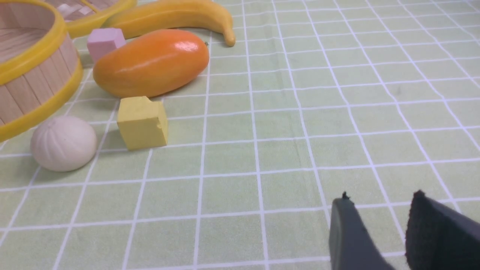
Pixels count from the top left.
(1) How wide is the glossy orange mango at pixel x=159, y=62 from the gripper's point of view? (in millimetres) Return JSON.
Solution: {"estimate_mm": 65}
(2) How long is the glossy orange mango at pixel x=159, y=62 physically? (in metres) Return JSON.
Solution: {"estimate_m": 0.121}
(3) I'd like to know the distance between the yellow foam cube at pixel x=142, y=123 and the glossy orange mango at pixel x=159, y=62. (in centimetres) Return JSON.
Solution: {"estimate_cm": 8.5}
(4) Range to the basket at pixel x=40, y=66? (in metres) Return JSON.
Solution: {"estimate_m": 0.337}
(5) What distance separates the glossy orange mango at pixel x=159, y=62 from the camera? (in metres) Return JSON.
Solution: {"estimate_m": 0.351}
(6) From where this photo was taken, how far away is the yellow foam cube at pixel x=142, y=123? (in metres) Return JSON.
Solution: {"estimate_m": 0.296}
